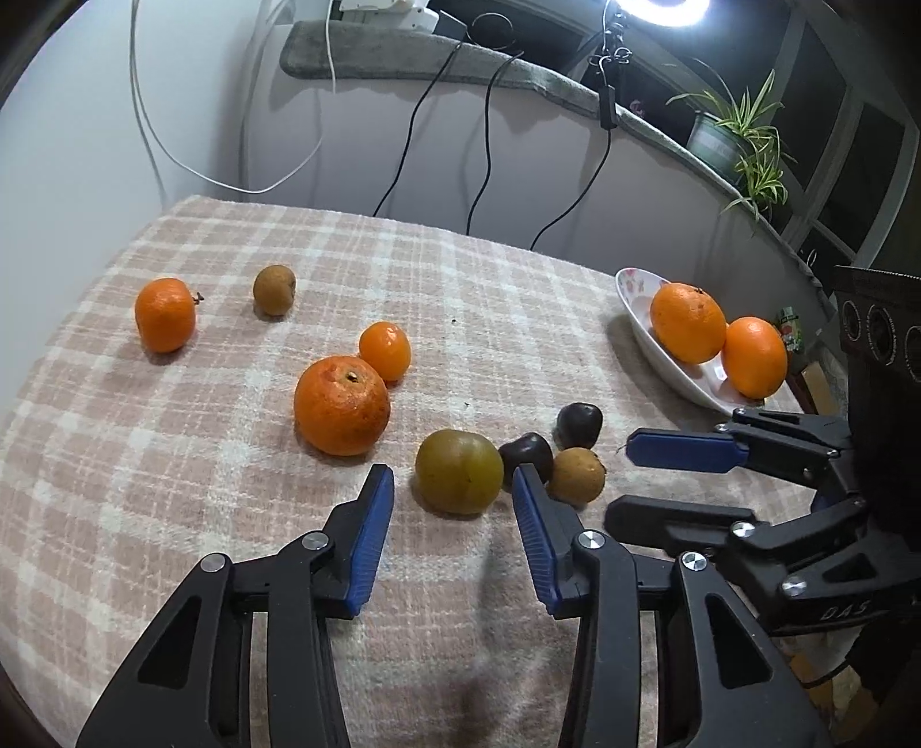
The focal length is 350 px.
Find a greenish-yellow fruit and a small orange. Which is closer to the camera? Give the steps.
Greenish-yellow fruit: at (459, 471), depth ≈ 11.7 cm
Small orange: at (384, 351), depth ≈ 15.8 cm
Depths: 11.7 < 15.8
Answer: greenish-yellow fruit
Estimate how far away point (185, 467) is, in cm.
10.4
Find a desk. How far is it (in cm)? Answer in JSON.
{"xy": [172, 517], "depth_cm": 9.0}
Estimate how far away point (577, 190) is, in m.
0.435
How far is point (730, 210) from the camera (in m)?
0.438
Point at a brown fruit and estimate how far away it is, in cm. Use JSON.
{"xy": [275, 289], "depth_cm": 16.0}
